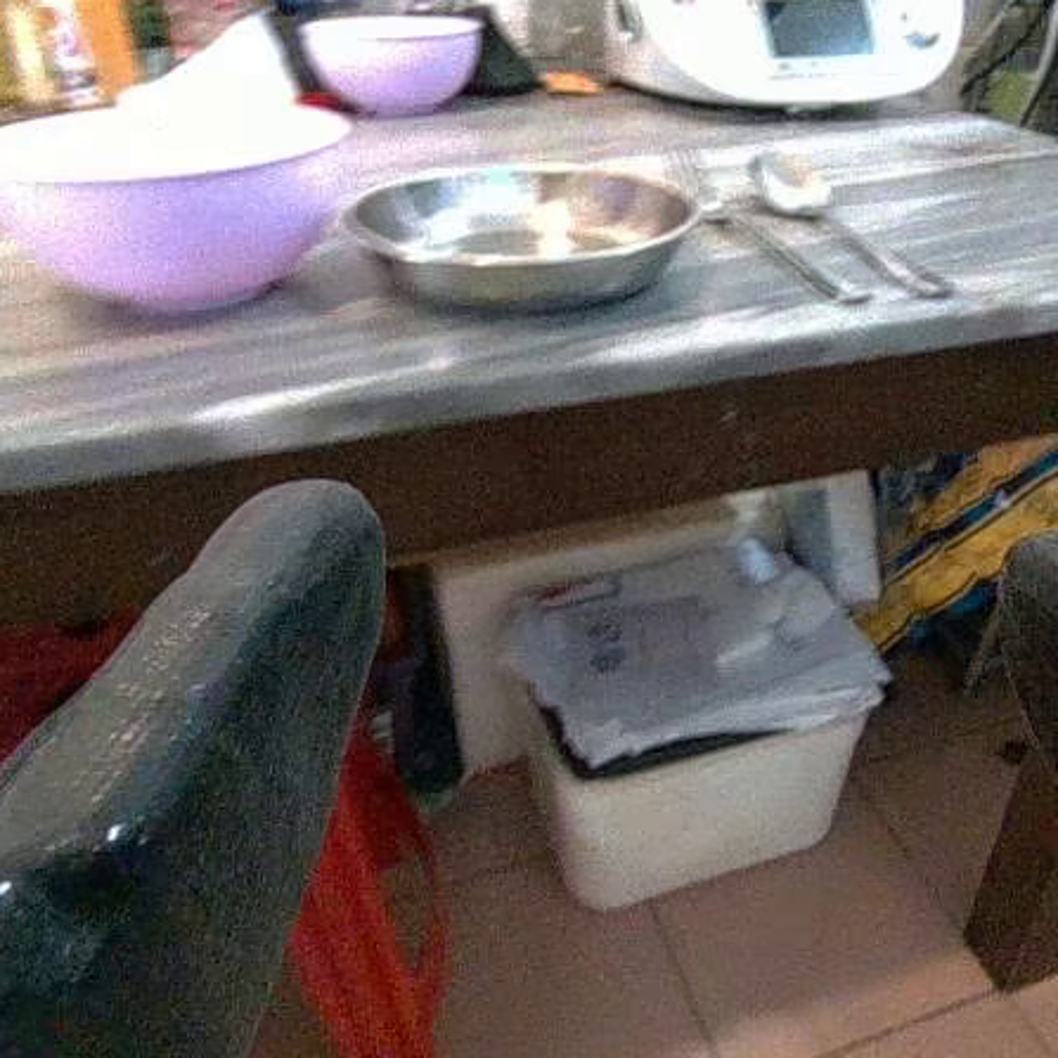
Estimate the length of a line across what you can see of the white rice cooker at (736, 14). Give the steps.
True size ≈ 29.6 cm
Endpoints: (607, 14), (962, 14)
Size in the image = 962 − 607 = 355 px
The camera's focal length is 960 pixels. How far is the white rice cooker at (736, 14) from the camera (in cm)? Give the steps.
Depth = focal length × true size ÷ size in the image = 960 × 29.6 ÷ 355 = 80.0 cm
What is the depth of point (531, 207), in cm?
47.3
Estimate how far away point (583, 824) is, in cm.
87.2
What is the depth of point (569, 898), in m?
0.972
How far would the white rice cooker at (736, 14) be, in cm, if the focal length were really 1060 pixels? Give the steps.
Depth = focal length × true size ÷ size in the image = 1060 × 29.6 ÷ 355 = 88.4 cm
